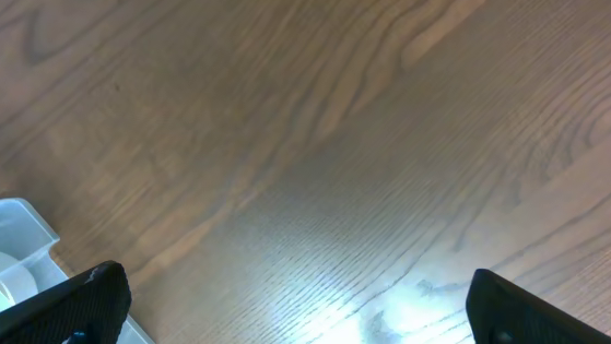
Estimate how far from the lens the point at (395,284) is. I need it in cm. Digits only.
37.8
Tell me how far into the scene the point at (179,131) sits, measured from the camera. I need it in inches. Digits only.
14.1
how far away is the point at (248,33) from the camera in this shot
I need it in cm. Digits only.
34.5
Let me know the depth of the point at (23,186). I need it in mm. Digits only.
367
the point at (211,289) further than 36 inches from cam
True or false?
false
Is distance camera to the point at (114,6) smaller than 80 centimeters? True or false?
true
